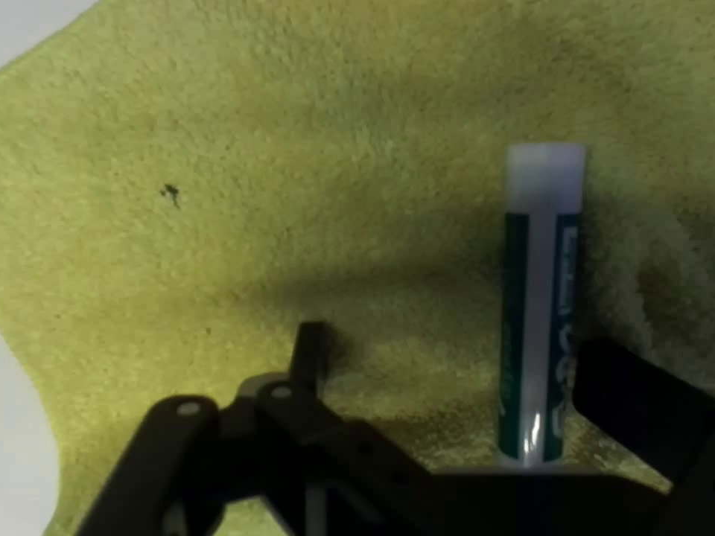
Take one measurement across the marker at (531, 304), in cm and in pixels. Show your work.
Real span: about 1.7 cm
Edge pixels: (503, 303), (573, 307)
Span in the image = sqrt((573 - 503)^2 + (307 - 303)^2) = 70 px
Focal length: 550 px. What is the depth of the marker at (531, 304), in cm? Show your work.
Depth = focal length * real span / span in the image = 550 * 1.7 / 70 = 13.4 cm
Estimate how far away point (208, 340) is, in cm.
16.6
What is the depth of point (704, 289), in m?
0.137
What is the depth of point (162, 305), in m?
0.167
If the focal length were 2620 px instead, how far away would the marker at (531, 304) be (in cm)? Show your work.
Depth = focal length * real span / span in the image = 2620 * 1.7 / 70 = 63.6 cm
